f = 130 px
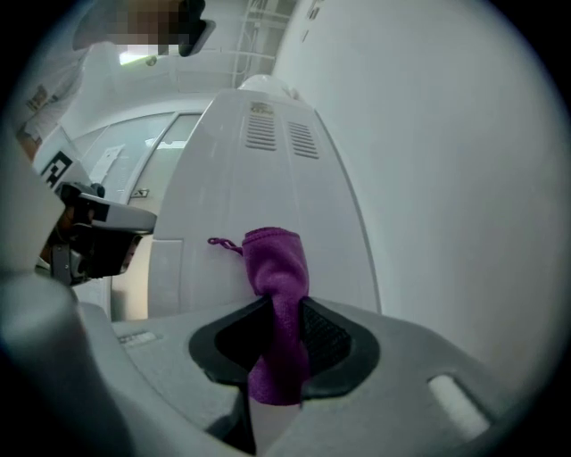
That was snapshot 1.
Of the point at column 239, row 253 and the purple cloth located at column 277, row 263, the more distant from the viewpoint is the point at column 239, row 253.
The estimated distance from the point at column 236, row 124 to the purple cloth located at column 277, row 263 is 25.9 cm.
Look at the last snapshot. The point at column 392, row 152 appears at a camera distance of 15.1 cm.
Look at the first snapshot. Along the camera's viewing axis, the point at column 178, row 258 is 11.0 cm out.
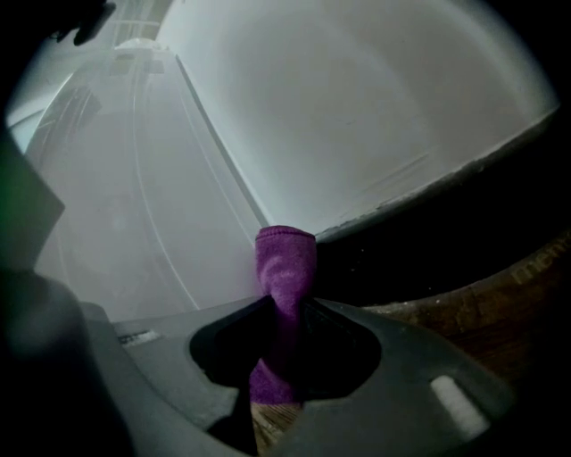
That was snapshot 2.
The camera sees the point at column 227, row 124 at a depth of 16.0 cm.
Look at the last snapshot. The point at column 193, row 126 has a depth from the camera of 14.7 cm.
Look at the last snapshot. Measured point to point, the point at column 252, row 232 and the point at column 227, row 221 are 3.3 cm apart.
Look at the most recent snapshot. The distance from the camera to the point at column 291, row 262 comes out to 10.4 cm.
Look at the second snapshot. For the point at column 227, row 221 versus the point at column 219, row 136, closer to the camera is the point at column 227, row 221.
